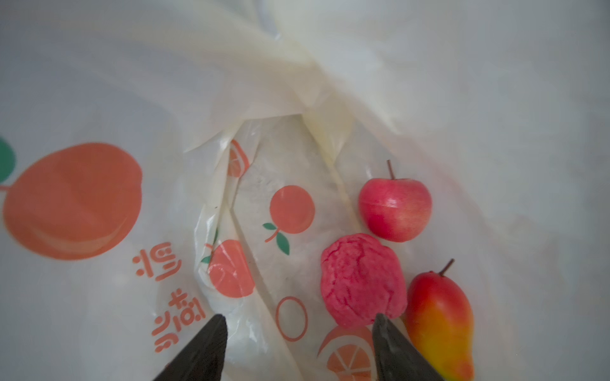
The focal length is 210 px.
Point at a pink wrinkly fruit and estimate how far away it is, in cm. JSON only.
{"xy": [363, 284], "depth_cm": 15.0}
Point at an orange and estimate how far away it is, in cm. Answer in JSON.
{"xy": [232, 279], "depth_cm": 18.0}
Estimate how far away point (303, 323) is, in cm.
19.0
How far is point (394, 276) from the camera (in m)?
0.155
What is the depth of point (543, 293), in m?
0.286
